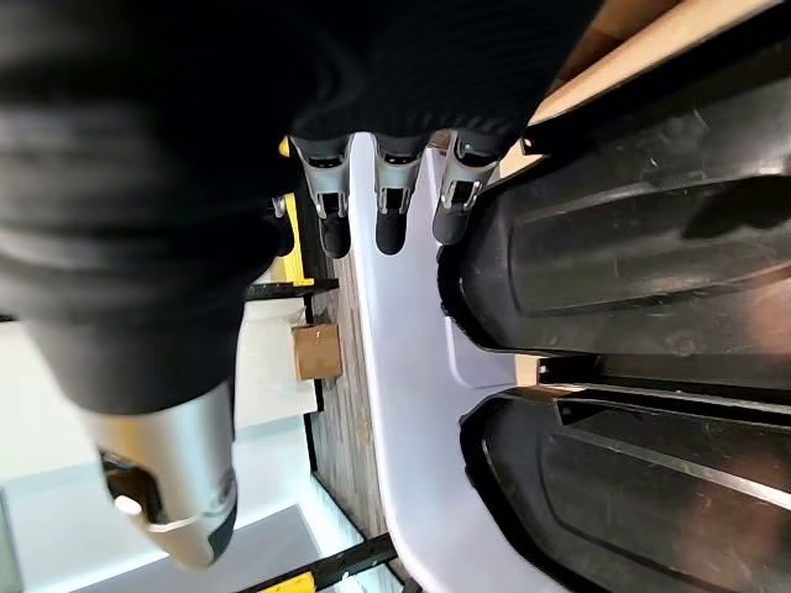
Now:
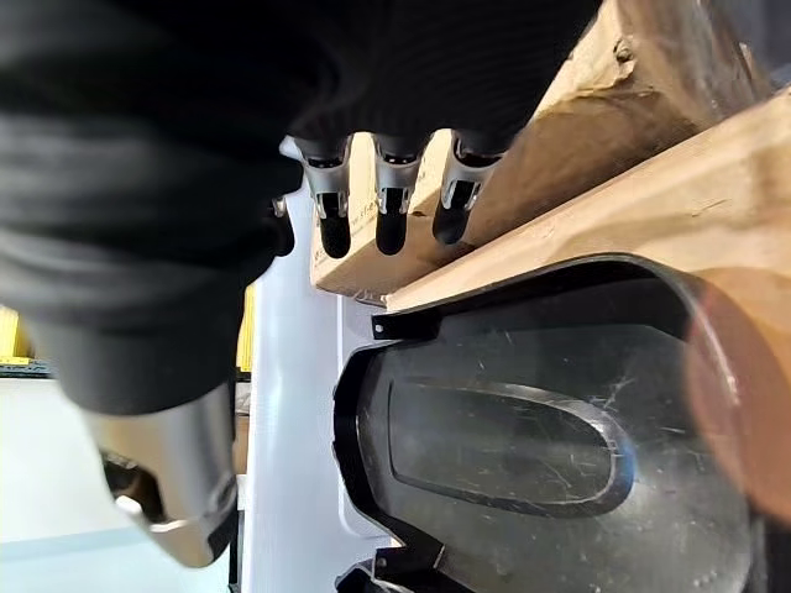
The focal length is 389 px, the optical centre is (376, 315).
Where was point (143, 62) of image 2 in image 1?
on the gripper
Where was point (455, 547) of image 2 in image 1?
[614, 353]
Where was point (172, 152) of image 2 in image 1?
on the gripper
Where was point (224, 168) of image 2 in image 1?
on the gripper
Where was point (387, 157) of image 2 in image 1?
on the gripper
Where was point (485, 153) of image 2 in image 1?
on the gripper
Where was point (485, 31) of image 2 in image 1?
on the gripper
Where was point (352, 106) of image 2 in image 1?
on the gripper
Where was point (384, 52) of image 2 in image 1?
on the gripper
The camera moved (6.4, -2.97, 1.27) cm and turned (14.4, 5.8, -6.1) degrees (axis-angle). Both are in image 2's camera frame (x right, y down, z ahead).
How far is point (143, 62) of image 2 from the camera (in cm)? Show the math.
In image 1: it moves with the camera, so can't triangulate
Depth ≈ 3.9 cm
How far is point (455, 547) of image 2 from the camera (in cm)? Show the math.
In image 1: (614, 353)
Lens distortion: small
Corrected for the turn = (614, 353) rotated by (-14.4, -5.8, 6.1) degrees = (566, 475)
Disparity in x = 566 - 455 = 111 px
Pixels from centre = 566 - 376 = 190 px
Depth = (focal length × move right - pixels from centre × move ahead) / disparity = (389 × 6.4 - 190 × 1.27) / 111 = (2489.6 - 241.3) / 111 = 2248.3 / 111 = 20.3 cm
